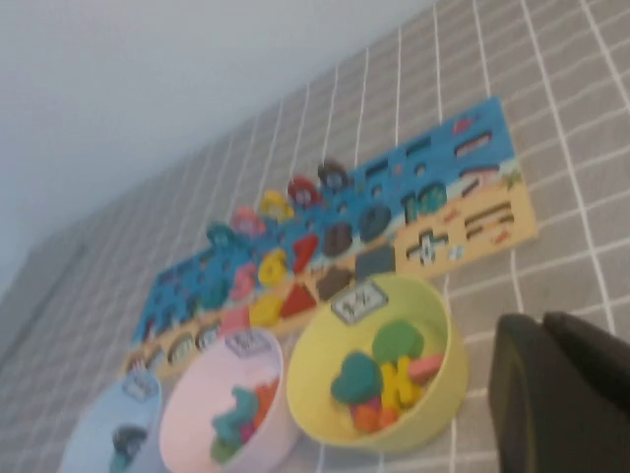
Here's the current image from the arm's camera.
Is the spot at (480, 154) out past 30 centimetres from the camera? yes
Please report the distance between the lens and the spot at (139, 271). approx. 79.2 centimetres
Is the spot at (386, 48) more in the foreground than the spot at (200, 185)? yes
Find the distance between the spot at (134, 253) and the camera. approx. 84.4 centimetres
